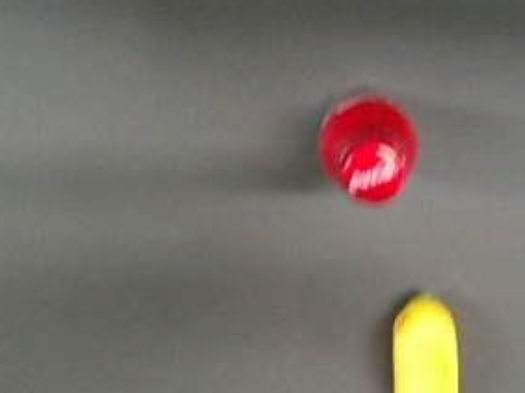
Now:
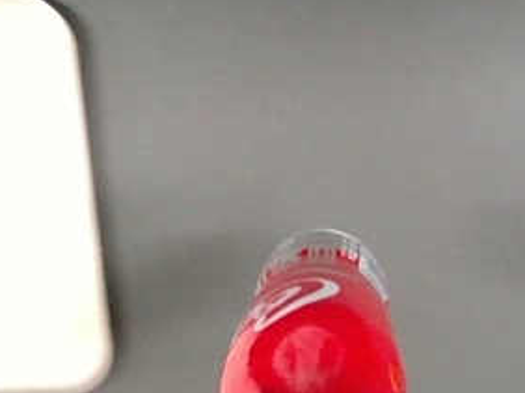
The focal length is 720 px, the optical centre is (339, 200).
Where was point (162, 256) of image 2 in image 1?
out of view
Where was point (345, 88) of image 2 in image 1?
[71, 144]
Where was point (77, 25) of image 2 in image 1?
out of view
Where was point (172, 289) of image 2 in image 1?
out of view
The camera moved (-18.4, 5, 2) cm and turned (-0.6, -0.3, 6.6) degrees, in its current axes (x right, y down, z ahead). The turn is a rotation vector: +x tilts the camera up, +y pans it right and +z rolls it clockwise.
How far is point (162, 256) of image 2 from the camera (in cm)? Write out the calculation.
Same point in image 1: out of view, so can't triangulate
Depth ≈ 48.0 cm
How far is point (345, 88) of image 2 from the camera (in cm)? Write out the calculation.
Same point in image 1: (71, 144)
Lens distortion: small
Corrected for the turn = (71, 144) rotated by (0.6, 0.3, -6.6) degrees = (70, 167)
Parallax in x = 70 - 345 = -275 px
Pixels from centre = 70 - 339 = -269 px
Depth = (focal length × move right - pixels from centre × move ahead) / parallax = (720 × (-18.4) - (-269) × 2) / (-275) = (-13248 - (-538)) / (-275) = -12710 / (-275) = 46.2 cm
